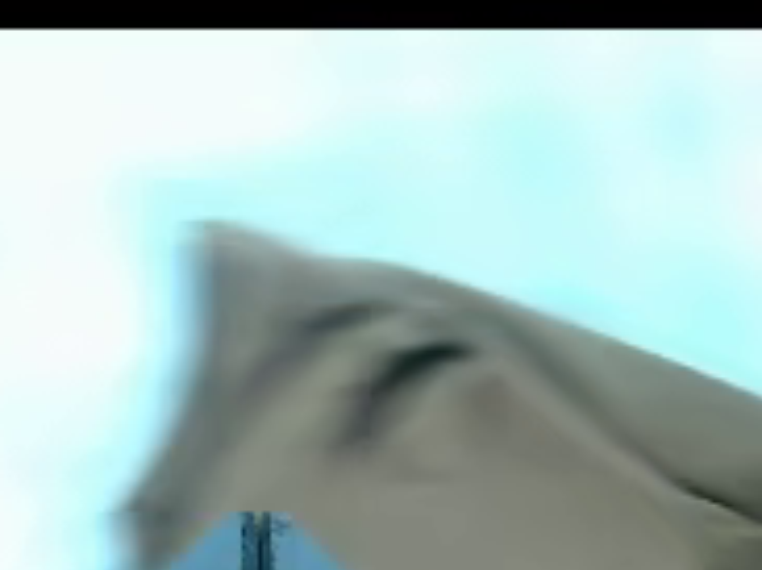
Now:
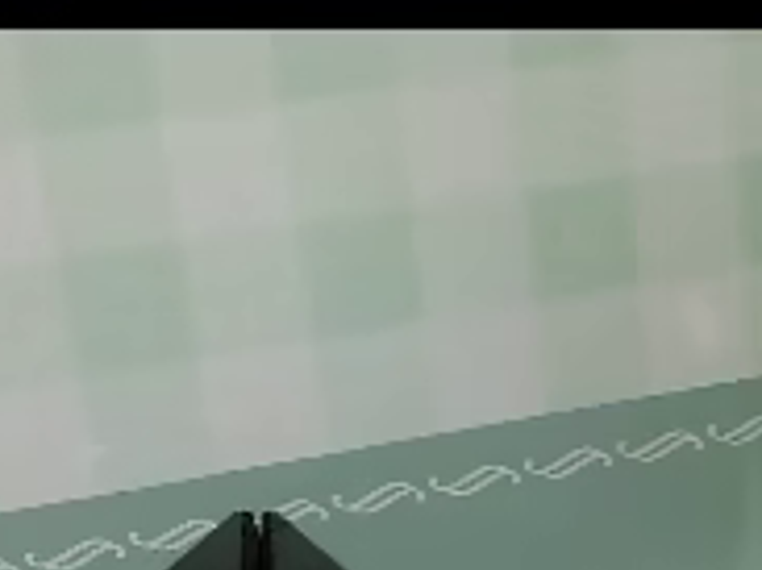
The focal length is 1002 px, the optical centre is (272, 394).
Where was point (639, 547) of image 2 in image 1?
out of view
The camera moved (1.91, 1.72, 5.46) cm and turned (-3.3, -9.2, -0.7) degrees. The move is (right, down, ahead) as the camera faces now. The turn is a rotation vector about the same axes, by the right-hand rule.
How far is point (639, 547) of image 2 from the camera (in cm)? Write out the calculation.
Match in image 1: out of view, so can't triangulate
Depth by eye: about 36.0 cm
